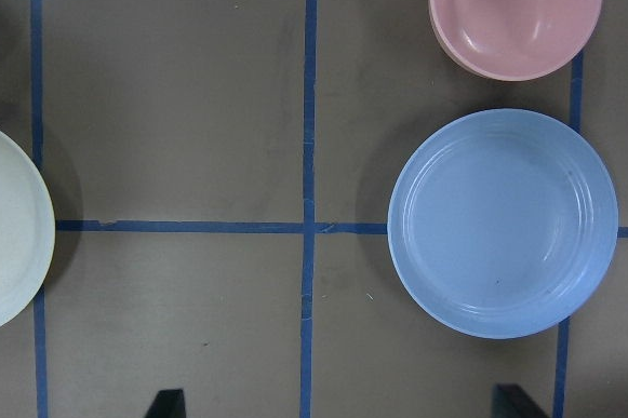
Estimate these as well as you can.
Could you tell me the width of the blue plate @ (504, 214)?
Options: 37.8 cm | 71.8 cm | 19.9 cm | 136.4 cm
19.9 cm
